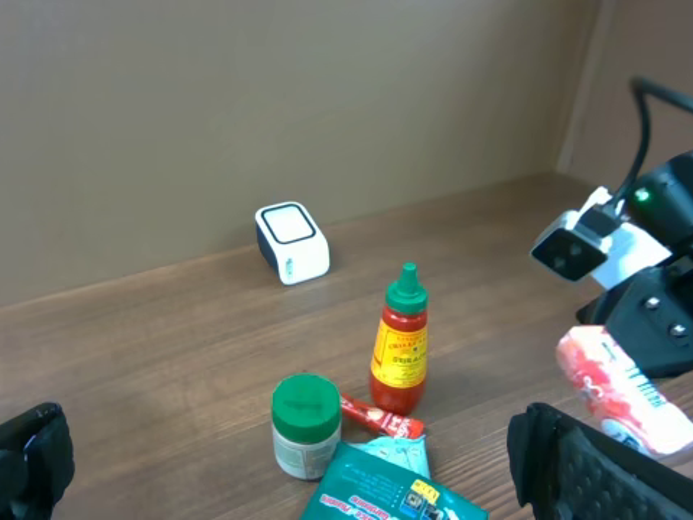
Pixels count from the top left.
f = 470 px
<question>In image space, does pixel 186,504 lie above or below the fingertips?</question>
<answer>Below</answer>
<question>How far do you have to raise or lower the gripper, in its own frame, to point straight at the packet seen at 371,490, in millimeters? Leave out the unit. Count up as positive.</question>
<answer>-274</answer>
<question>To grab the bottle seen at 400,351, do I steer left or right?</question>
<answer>right</answer>
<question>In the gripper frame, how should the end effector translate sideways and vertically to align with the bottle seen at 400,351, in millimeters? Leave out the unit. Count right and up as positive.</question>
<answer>[104, -216]</answer>
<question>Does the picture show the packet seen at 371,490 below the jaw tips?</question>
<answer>Yes</answer>
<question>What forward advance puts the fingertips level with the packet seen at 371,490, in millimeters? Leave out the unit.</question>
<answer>198</answer>
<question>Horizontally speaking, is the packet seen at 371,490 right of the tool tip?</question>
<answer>Yes</answer>
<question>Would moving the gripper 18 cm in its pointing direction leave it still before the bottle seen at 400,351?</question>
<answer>Yes</answer>
